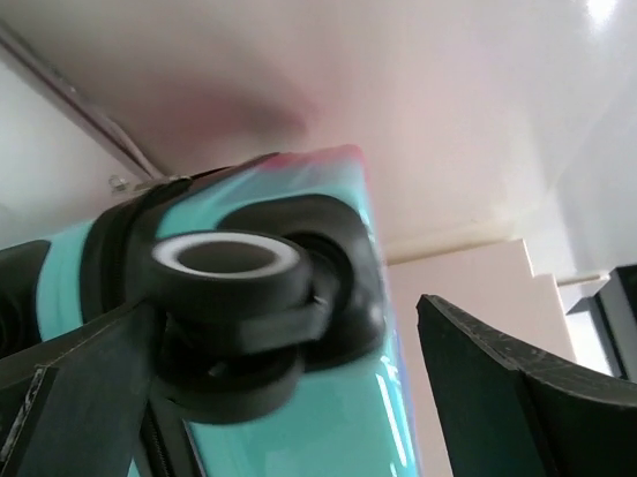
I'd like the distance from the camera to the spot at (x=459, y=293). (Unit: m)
0.924
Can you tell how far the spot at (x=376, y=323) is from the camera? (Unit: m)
0.200
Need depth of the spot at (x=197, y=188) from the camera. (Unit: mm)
267
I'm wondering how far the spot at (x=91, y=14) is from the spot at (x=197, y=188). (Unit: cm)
19.6
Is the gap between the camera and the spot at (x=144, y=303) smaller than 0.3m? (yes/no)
yes
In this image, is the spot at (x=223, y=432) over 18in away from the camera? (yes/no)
no
